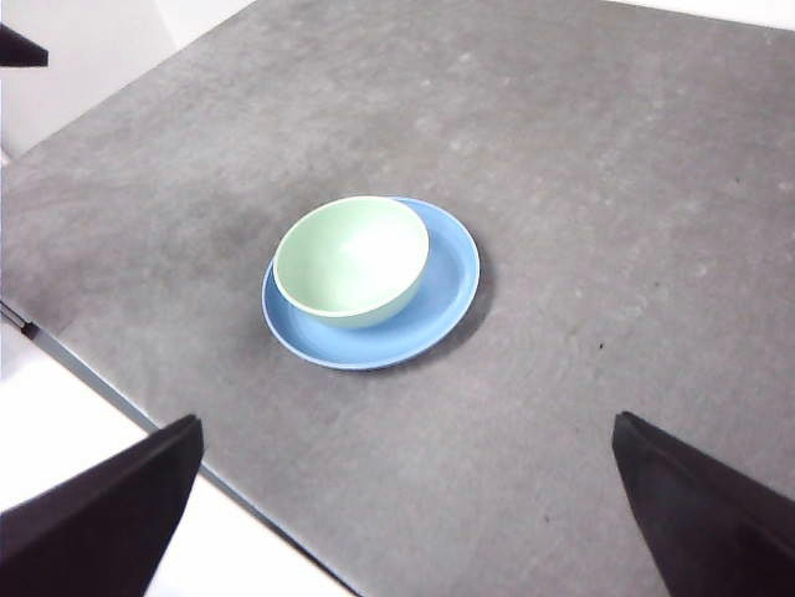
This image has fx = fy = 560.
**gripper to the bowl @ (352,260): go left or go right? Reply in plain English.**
To center on the bowl @ (352,260), the arm must translate left.

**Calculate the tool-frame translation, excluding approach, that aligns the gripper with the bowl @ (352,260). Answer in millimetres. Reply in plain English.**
To line the gripper up with the bowl @ (352,260) in its own frame, it should move 53 millimeters left and 90 millimeters down.

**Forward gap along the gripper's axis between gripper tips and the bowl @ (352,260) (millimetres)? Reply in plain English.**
The along-axis distance from the fingertips to the bowl @ (352,260) works out to 409 millimeters.

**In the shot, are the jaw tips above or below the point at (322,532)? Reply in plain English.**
The jaw tips appear above the point at (322,532) in the shot.

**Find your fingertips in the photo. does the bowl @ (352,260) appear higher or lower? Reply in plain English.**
The bowl @ (352,260) is higher in the photo.

